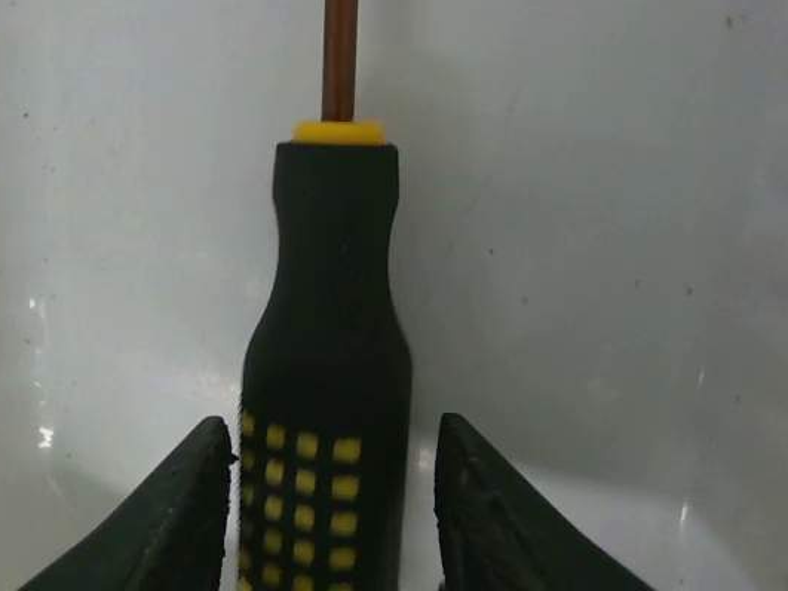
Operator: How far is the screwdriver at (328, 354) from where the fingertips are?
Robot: 2.1 cm.
